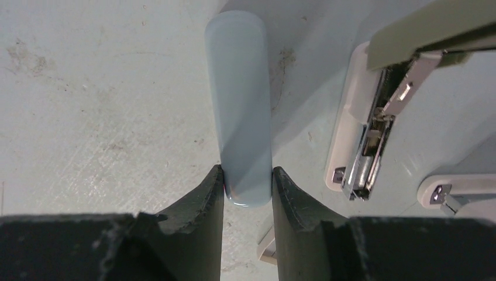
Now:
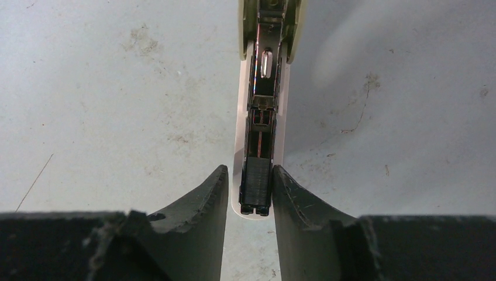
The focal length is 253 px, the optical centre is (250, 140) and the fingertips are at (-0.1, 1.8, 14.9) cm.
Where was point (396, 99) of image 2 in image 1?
[313, 70]
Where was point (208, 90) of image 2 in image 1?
[122, 98]
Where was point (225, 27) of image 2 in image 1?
[113, 26]
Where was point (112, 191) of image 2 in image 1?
[76, 198]
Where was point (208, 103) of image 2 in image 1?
[128, 110]
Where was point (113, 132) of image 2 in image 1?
[49, 154]
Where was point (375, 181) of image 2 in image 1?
[300, 146]
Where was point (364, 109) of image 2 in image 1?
[282, 86]
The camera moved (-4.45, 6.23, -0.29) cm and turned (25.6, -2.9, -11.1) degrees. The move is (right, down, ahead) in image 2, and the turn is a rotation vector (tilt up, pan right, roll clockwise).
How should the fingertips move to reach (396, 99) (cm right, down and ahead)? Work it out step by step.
Match in image 1: (313, 70)
Lens distortion: small
Corrected for the turn = (313, 70) rotated by (-25.6, 2.9, 11.1) degrees = (327, 199)
Parallax in y = 199 − 99 = 100 px
Pixels from centre = 199 − 140 = 59 px
Depth = (focal length × move down − pixels from centre × move ahead) / parallax = (253 × 6.23 − 59 × (-0.29)) / 100 = (1576.19 − (-17.11)) / 100 = 1593.3 / 100 = 15.9 cm
Right of the camera ≈ 9.3 cm
Down from the camera ≈ -2.6 cm
From the fingertips = (right, down, depth) − fingertips = (9.3, -2.6, 15.9) − (-0.1, 1.8, 14.9) = (9.4, -4.4, 1.0) cm
Between the fingers? no
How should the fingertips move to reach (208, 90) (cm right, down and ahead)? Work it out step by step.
Match in image 1: (122, 98)
Lens distortion: small
Corrected for the turn = (122, 98) rotated by (-25.6, 2.9, 11.1) degrees = (136, 189)
Parallax in y = 189 − 90 = 99 px
Pixels from centre = 189 − 140 = 49 px
Depth = (focal length × move down − pixels from centre × move ahead) / parallax = (253 × 6.23 − 49 × (-0.29)) / 99 = (1576.19 − (-14.21)) / 99 = 1590.4 / 99 = 16.1 cm
Right of the camera = (x − centre x) × depth / focal length = (208 − 250) × 16.1 / 253 = -2.7 cm
Down from the camera = (y − centre y) × depth / focal length = (90 − 140) × 16.1 / 253 = -3.2 cm
From the fingertips = (right, down, depth) − fingertips = (-2.7, -3.2, 16.1) − (-0.1, 1.8, 14.9) = (-2.6, -5.0, 1.2) cm
Between the fingers? no
